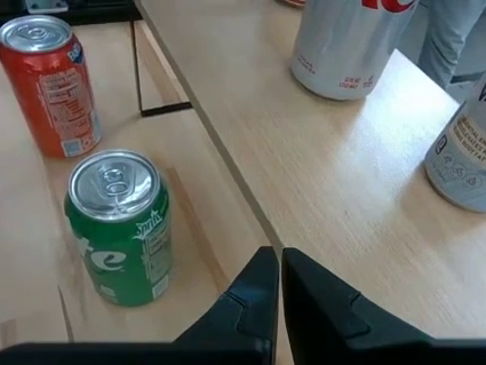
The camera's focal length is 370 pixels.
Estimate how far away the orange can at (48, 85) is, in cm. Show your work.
Physical span ≈ 6.4 cm
Edge pixels: (18, 99), (87, 69)
Span in the image = √((87 - 18)² + (99 - 69)²) = 75 px
Distance from the camera = focal length × physical span / span in the image = 370 × 6.4 / 75 = 31.6 cm
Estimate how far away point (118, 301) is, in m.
0.286
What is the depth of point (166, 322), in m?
0.298
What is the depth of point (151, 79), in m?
0.479
